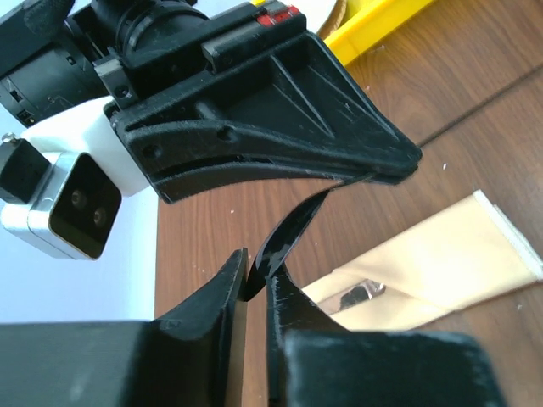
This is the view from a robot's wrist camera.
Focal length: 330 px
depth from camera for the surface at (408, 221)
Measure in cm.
36.2 cm
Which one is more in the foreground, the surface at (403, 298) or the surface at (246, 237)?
The surface at (403, 298)
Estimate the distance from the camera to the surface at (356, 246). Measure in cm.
39.1 cm
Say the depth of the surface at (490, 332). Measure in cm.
28.4 cm
